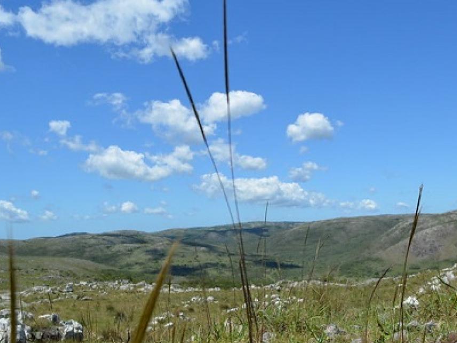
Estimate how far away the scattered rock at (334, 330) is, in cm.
478.9
